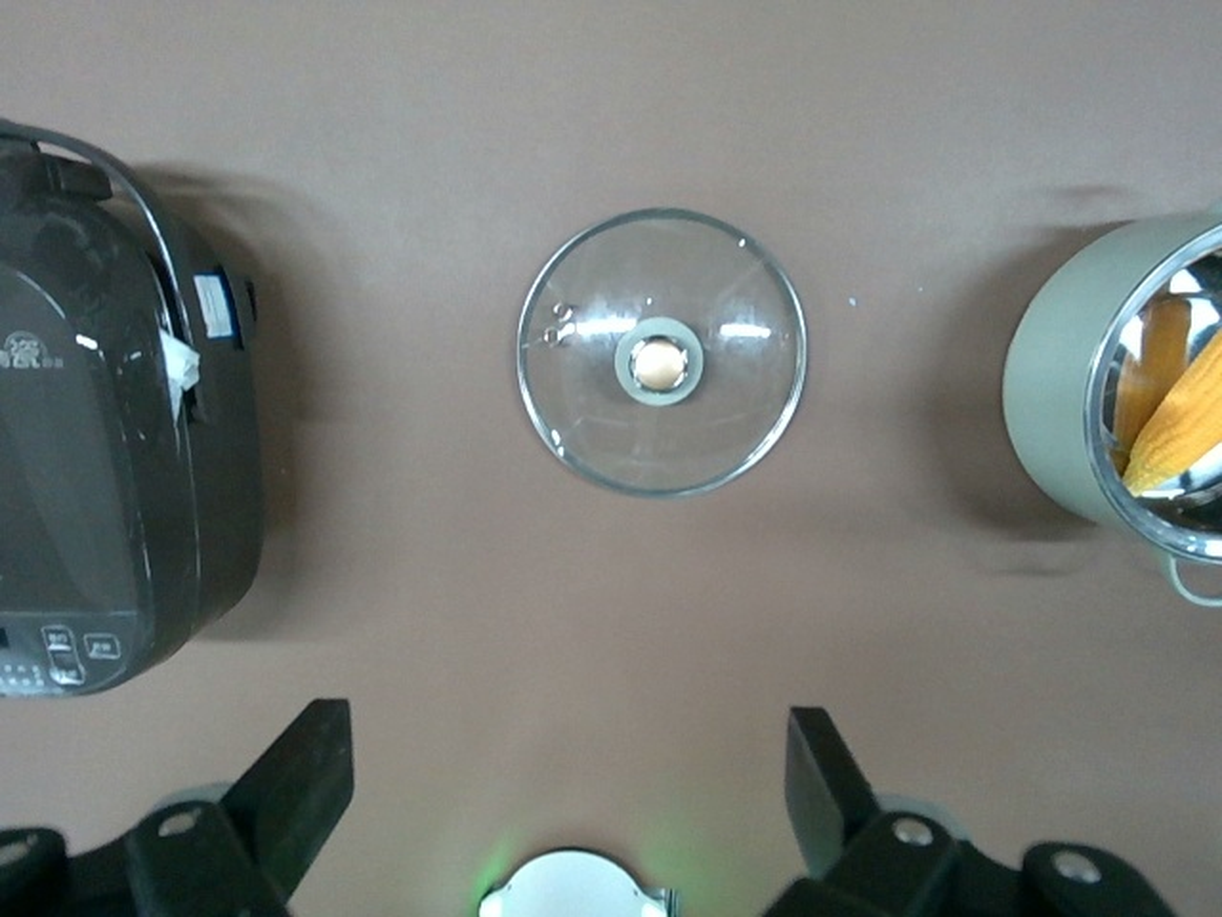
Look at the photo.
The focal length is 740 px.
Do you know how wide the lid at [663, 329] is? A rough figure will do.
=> About 240 mm across.
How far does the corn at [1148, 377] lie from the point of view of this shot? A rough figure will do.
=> Somewhere near 573 mm.
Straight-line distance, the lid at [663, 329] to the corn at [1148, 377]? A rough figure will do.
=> They're about 381 mm apart.
